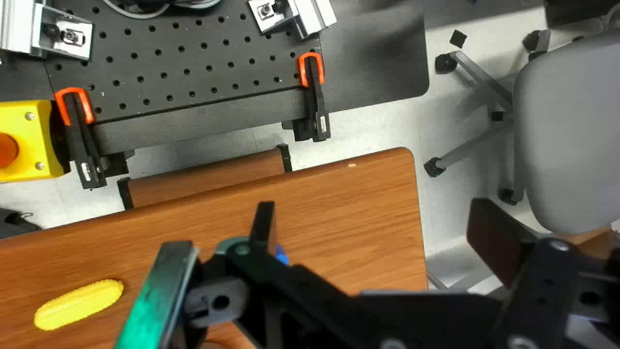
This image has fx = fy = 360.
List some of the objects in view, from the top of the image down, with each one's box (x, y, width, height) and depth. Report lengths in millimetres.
1. black perforated metal plate: [46, 0, 274, 122], 403 mm
2. metal bracket: [0, 0, 93, 60], 346 mm
3. gray office chair: [425, 30, 195, 204], 862 mm
4. black orange clamp: [293, 52, 38, 90], 443 mm
5. black orange clamp: [55, 87, 52, 102], 381 mm
6. yellow emergency stop box: [0, 100, 65, 82], 355 mm
7. yellow toy corn: [34, 280, 90, 51], 389 mm

